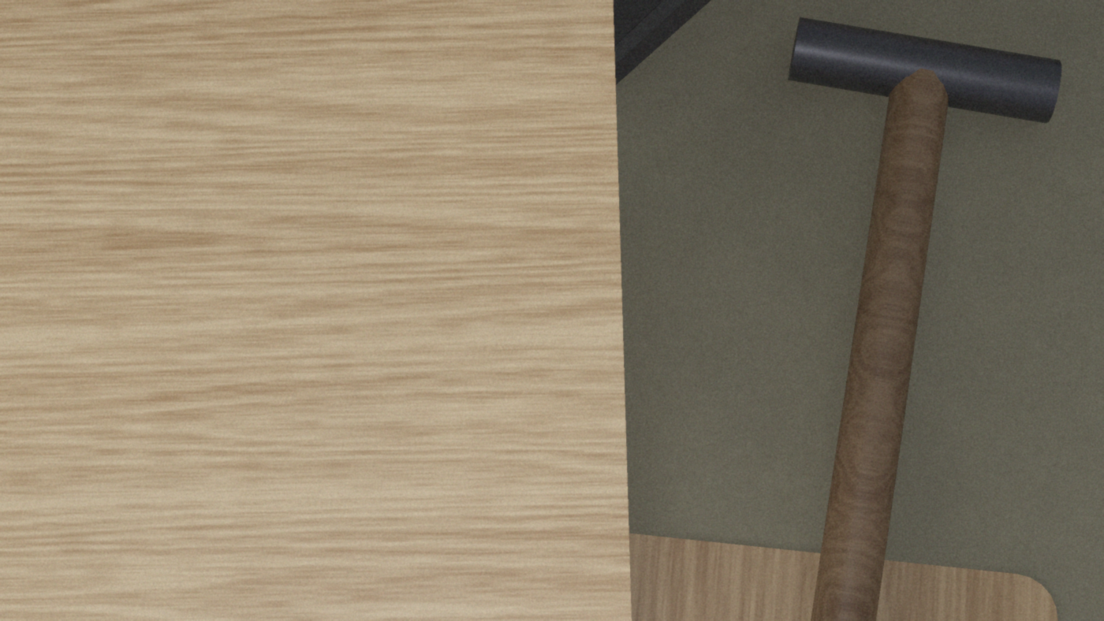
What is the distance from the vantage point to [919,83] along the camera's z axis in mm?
785

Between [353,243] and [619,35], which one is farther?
[619,35]

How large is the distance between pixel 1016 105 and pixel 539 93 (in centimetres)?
38.9

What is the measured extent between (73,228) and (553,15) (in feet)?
0.41

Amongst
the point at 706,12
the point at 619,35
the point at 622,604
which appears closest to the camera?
the point at 622,604

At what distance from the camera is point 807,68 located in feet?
2.60

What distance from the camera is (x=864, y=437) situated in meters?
0.74

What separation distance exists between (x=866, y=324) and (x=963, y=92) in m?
0.11

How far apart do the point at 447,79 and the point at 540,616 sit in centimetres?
13.1

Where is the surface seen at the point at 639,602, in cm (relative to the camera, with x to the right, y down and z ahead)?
(3.5, 11.6, 75.2)

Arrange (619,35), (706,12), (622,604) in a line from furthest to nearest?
(706,12), (619,35), (622,604)

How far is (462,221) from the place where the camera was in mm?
445

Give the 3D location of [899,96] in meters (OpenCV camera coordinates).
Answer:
(0.145, -0.089, 0.788)

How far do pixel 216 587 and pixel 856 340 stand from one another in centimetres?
39.6

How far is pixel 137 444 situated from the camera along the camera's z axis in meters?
0.43

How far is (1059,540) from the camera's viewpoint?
0.76m

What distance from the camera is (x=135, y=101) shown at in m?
0.46

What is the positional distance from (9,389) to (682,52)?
44.5 centimetres

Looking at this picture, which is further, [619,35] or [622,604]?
[619,35]

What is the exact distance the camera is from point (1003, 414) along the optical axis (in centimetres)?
77.2

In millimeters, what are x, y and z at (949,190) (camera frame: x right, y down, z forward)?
(168, -51, 800)

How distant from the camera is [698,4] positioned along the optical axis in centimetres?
69.5
